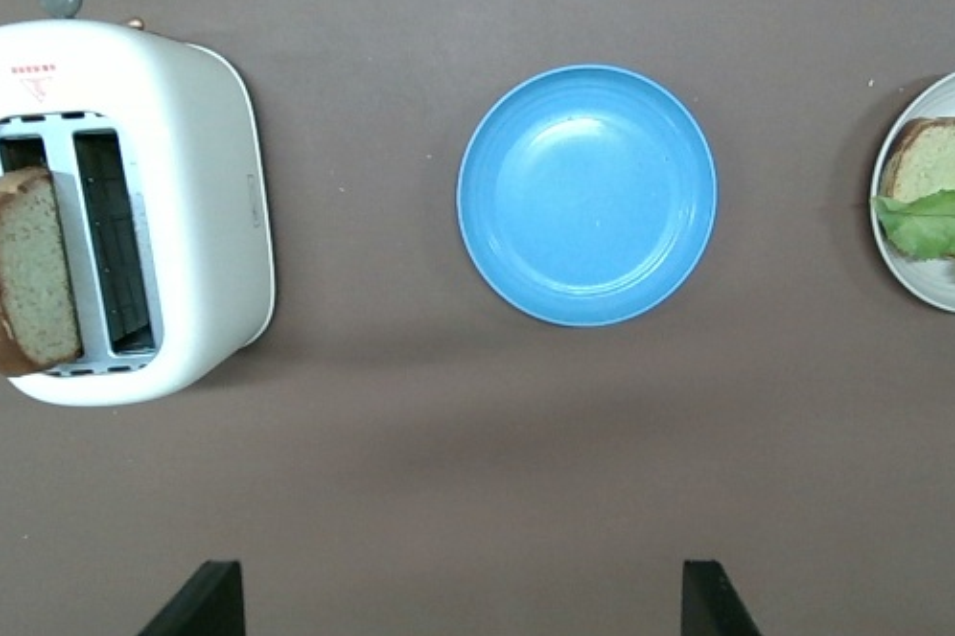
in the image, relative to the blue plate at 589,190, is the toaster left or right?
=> Left
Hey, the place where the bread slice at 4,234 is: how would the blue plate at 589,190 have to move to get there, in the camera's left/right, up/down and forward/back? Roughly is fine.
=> Left 315 mm, down 52 mm, back 212 mm
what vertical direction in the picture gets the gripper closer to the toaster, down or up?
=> Up
